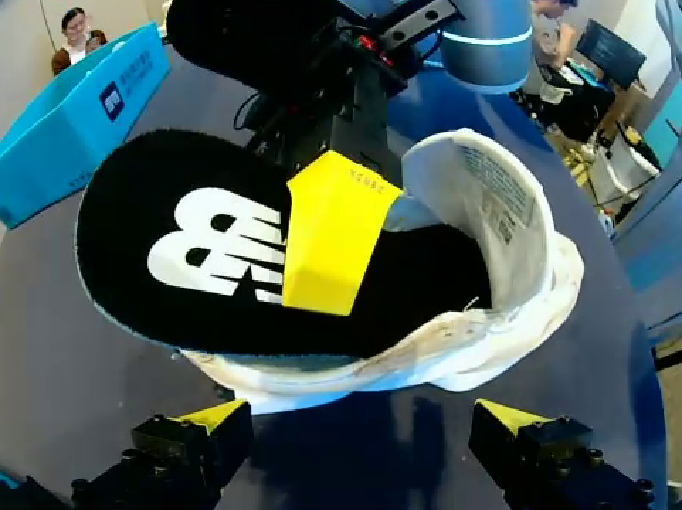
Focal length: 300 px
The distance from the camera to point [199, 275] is 6.4 cm.
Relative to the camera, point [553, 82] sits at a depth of 124.0 cm.
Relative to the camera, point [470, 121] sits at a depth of 36.2 cm.
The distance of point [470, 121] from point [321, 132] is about 37.0 cm.
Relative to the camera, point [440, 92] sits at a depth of 40.1 cm.
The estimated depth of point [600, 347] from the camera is 19.9 cm.
